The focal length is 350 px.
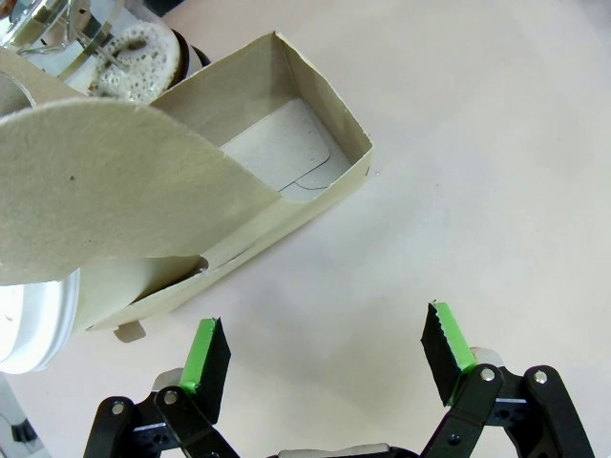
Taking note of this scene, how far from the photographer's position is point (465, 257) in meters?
0.23

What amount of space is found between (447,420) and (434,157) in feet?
0.65

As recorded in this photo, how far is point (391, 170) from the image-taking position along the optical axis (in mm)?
235

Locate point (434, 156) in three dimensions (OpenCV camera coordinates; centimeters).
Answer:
(9.2, -5.6, 23.1)

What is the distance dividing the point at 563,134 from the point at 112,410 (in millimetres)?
326

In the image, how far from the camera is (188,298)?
0.24m

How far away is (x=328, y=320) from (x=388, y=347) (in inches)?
1.82

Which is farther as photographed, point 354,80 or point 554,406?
point 354,80

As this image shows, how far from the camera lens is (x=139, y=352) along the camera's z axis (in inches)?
10.06

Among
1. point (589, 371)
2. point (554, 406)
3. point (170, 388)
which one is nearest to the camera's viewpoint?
point (554, 406)

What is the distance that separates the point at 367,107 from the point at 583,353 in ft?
0.87

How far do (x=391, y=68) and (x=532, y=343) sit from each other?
236 millimetres

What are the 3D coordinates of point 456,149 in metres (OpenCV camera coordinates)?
(0.109, -0.061, 0.229)

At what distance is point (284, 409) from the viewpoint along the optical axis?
236mm

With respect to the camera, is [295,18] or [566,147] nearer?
[566,147]

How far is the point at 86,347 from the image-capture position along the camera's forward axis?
26.4cm

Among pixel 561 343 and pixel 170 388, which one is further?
pixel 561 343

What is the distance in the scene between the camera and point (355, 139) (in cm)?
18.4

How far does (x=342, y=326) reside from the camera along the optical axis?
0.23m

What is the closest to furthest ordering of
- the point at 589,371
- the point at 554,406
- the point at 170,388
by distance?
1. the point at 554,406
2. the point at 170,388
3. the point at 589,371

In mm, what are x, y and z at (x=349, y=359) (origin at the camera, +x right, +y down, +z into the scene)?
(31, 88, 232)

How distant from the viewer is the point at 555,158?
0.712 ft

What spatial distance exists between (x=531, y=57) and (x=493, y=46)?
0.04 metres
